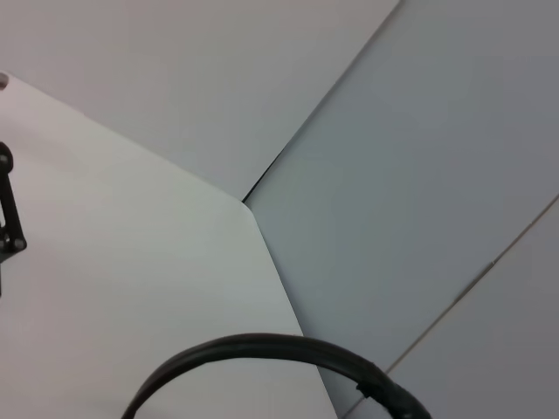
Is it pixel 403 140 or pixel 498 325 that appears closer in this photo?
pixel 498 325

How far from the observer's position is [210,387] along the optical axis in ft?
1.35

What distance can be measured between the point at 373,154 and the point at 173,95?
0.27m

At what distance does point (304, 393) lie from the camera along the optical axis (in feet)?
1.62

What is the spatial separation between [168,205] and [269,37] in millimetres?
254

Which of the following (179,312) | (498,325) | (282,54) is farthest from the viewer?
(282,54)

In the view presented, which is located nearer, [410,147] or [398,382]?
[398,382]

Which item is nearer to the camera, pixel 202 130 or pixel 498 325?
pixel 498 325

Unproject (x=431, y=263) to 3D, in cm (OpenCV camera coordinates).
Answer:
(13.8, 4.9, 49.9)

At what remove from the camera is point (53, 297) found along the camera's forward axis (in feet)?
1.24

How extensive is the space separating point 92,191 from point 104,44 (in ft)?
0.69

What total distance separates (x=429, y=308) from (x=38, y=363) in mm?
321

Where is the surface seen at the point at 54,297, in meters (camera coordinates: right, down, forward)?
(-0.164, 0.061, 0.379)

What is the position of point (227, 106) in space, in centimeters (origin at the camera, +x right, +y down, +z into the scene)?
(-7.9, -14.2, 72.0)

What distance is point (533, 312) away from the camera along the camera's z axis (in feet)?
1.33

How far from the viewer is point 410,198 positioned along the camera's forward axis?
21.72 inches

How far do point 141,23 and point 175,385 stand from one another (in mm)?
439

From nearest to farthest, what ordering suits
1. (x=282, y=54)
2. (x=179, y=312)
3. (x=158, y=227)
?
1. (x=179, y=312)
2. (x=158, y=227)
3. (x=282, y=54)

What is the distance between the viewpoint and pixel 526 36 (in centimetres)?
51.8

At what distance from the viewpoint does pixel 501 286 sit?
436 millimetres

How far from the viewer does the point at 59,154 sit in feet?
1.81

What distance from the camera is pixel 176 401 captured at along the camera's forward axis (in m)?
0.38

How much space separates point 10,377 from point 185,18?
47.5 centimetres
